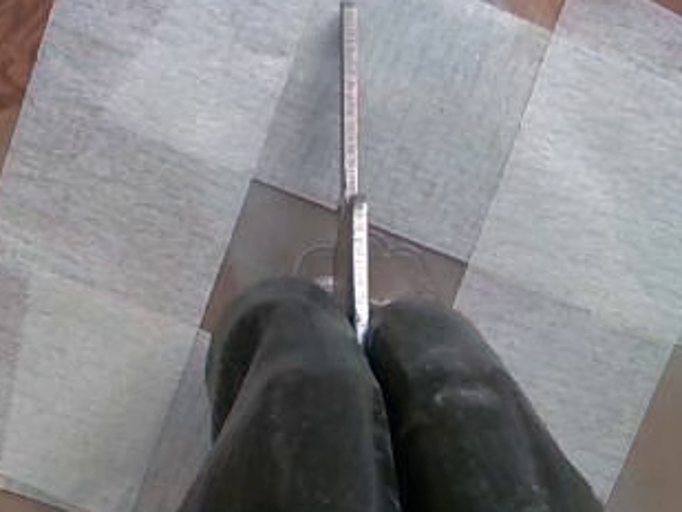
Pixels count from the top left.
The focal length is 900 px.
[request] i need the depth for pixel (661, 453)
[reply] 14.0 centimeters
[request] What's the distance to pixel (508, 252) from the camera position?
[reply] 13.3 centimeters
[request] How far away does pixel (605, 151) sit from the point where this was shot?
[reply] 13.4 centimeters
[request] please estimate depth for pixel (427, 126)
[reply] 13.0 centimeters
